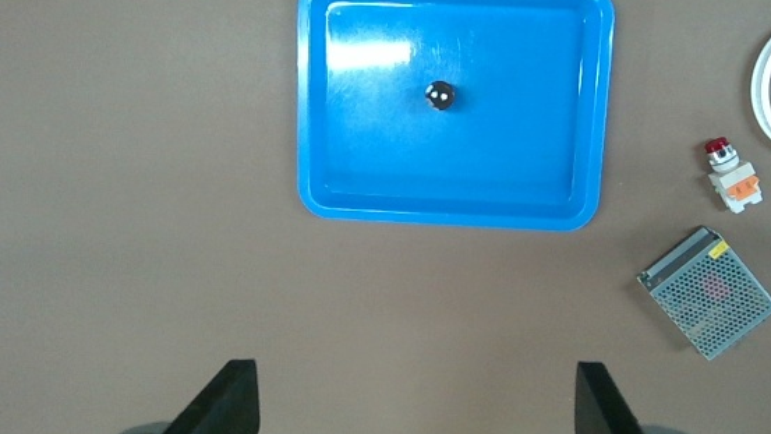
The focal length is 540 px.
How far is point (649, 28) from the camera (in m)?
0.586
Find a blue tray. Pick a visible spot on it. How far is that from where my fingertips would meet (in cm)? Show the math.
Where the fingertips would meet: pixel (416, 391), depth ≈ 16.4 cm
Blue tray: pixel (317, 98), depth ≈ 59.7 cm
Forward = object depth − fingertip depth = 59.7 − 16.4 = 43.3 cm
Right of the fingertips ≈ -13.7 cm
Down from the fingertips ≈ -16.1 cm
Straight-line distance = √(forward² + right² + down²) = √(43.3² + (-13.7)² + (-16.1)²) = 48.2 cm
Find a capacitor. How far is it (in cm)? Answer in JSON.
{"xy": [442, 96], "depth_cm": 55.4}
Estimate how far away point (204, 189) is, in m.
0.634
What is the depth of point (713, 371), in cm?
64.9
